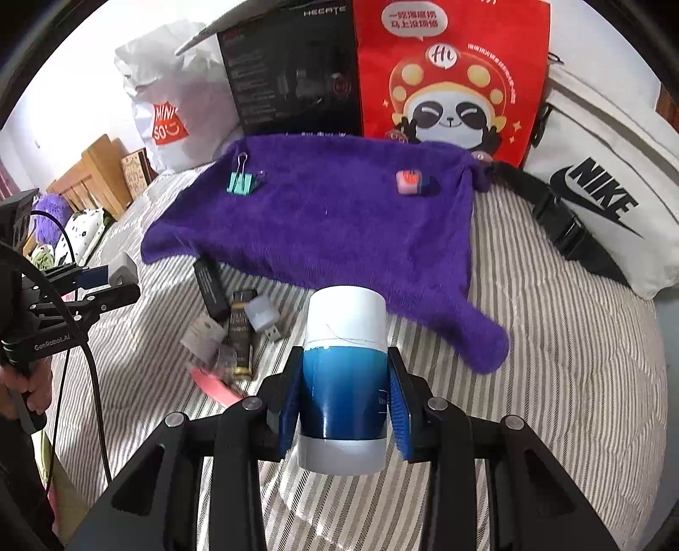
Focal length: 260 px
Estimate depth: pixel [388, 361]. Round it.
About 10 cm.
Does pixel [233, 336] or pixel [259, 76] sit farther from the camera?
Pixel [259, 76].
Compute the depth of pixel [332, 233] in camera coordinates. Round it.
About 25 cm.
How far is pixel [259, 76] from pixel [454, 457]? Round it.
About 45 cm.
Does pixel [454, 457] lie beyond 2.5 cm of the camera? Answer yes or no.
Yes.
